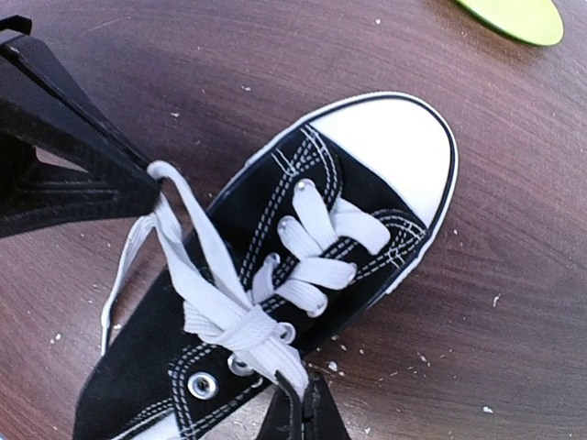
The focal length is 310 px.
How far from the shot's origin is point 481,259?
0.158 m

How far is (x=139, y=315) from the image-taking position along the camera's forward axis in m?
0.125

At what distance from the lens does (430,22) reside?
0.197 meters

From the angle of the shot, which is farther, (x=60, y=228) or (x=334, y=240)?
(x=60, y=228)

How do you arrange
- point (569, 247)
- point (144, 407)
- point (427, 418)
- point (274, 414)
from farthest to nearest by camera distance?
point (569, 247) > point (427, 418) > point (144, 407) > point (274, 414)

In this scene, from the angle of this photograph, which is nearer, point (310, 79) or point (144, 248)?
point (144, 248)

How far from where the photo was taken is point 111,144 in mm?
87

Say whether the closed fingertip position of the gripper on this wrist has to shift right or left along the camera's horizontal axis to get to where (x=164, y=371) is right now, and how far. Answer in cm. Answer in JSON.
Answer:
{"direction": "left", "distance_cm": 6.1}

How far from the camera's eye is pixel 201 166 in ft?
0.554

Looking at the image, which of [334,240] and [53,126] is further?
[334,240]

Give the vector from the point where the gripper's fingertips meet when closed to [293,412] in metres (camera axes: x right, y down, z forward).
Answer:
(-0.003, -0.005, -0.023)

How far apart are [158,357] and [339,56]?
0.203 meters

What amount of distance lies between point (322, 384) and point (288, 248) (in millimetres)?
56

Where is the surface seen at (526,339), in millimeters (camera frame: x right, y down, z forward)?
(142, 76, 147)

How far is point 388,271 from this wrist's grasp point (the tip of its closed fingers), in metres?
0.057

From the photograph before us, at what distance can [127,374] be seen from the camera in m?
0.116

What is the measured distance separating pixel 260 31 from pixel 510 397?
0.294 m

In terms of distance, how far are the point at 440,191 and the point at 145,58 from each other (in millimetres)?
211

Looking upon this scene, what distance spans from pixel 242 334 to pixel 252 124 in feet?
0.411

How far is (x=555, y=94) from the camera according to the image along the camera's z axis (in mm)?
186

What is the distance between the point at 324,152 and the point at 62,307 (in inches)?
7.07

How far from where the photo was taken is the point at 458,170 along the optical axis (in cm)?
17.0

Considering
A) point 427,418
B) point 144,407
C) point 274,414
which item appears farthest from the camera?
point 427,418

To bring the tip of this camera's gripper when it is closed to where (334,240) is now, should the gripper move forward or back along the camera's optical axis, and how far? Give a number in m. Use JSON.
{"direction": "forward", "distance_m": 0.021}

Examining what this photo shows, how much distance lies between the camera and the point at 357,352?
14.8cm

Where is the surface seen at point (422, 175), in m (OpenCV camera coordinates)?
(0.053, -0.018, 0.125)

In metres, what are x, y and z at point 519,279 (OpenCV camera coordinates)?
(0.136, 0.038, 0.155)
